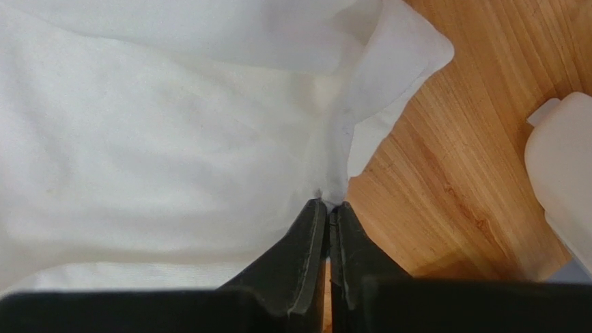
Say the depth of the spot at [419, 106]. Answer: 21.9 centimeters
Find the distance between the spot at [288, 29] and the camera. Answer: 15.3 centimeters
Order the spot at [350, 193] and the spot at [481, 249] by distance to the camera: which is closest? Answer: The spot at [350, 193]
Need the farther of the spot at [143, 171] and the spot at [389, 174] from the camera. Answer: The spot at [389, 174]
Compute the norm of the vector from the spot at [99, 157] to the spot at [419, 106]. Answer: 14.7 centimeters
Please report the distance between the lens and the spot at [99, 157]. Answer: 17.4 centimeters
